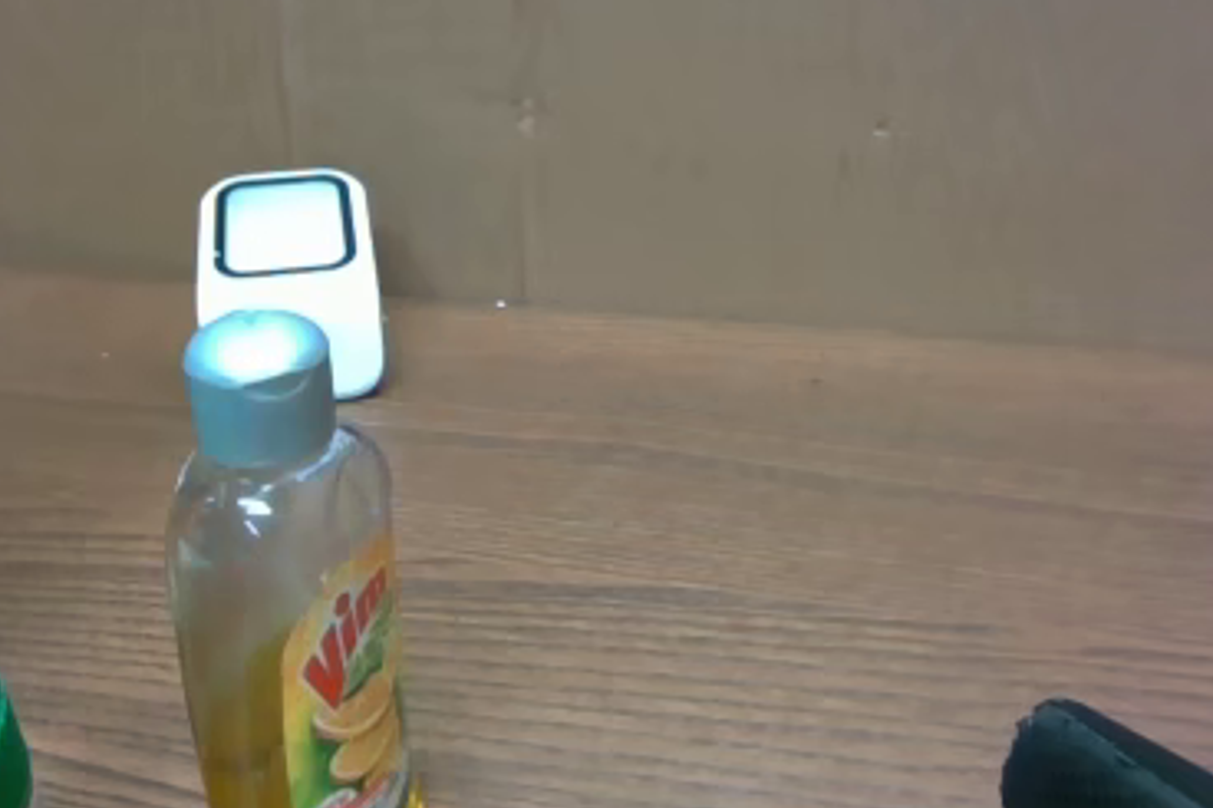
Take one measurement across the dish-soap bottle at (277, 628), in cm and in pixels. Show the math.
Physical size ≈ 5.0 cm
Opposite edges: (179, 638), (396, 616)
Size in the image = √((396 − 179)² + (638 − 616)²) = 218 px
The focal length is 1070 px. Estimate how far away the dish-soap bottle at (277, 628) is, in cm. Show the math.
Distance = focal length × physical size / size in the image = 1070 × 5.0 / 218 = 24.5 cm
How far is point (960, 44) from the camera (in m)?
0.53
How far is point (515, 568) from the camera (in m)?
0.42
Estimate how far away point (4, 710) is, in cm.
21.6
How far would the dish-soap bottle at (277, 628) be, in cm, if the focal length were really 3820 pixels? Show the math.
Distance = focal length × physical size / size in the image = 3820 × 5.0 / 218 = 87.6 cm
